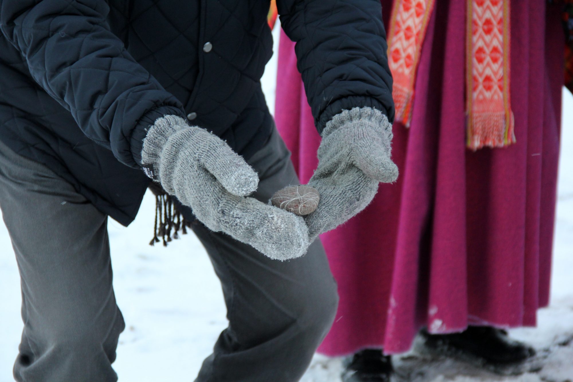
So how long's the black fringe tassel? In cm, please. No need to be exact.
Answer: 10 cm
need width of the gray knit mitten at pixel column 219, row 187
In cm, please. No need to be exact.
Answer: 9 cm
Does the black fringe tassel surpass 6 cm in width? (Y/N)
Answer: N
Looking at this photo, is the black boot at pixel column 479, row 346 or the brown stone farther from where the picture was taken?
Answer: The black boot
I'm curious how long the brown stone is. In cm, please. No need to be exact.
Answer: 6 cm
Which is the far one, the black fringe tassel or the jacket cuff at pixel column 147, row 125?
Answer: The black fringe tassel
